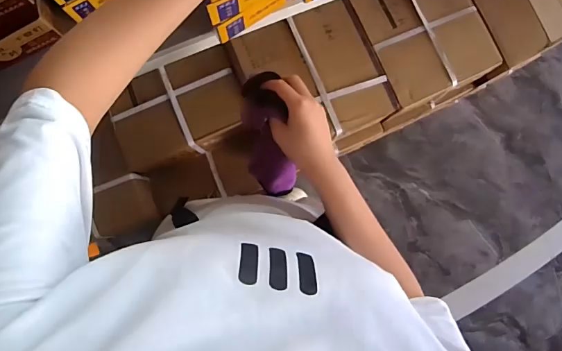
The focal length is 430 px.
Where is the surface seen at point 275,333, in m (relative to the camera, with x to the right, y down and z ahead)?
(-0.002, 0.103, 0.263)

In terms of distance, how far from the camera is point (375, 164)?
5.543 ft

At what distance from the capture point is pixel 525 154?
1697mm

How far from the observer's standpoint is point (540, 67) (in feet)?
5.696

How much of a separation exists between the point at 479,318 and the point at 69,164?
5.993ft

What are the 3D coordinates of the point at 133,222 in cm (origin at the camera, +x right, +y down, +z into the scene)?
(-31.4, 11.0, 88.3)

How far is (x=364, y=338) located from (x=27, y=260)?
0.224 metres

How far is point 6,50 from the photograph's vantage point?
0.498 m

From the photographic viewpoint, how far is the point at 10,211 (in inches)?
9.33

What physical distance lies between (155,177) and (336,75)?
1.524ft

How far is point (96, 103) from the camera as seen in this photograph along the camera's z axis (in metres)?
0.347

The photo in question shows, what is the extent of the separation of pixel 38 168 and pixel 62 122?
0.050 meters

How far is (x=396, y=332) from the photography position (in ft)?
0.957

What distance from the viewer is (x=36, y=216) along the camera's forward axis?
0.810 feet

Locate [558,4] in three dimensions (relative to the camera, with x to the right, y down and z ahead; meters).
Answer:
(0.737, -0.394, 0.871)

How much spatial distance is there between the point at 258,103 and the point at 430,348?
376 millimetres

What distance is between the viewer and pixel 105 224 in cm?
84.4
